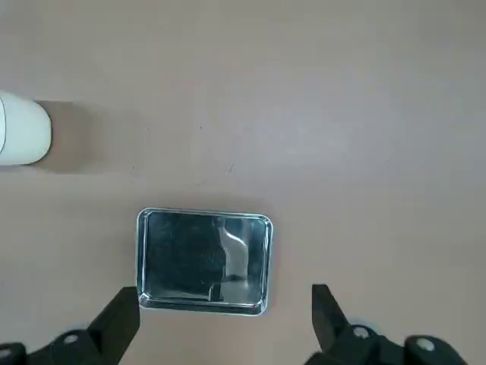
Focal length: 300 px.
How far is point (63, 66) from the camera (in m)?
0.57
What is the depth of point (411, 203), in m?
0.58
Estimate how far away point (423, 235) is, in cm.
58.1
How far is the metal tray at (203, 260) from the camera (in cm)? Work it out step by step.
Actual size ≈ 26.2 cm
Edge pixels: (137, 256), (268, 265)
Size in the image = √((268 − 137)² + (265 − 256)²) = 131 px
Distance from the camera = focal length × actual size / size in the image = 300 × 26.2 / 131 = 60.0 cm
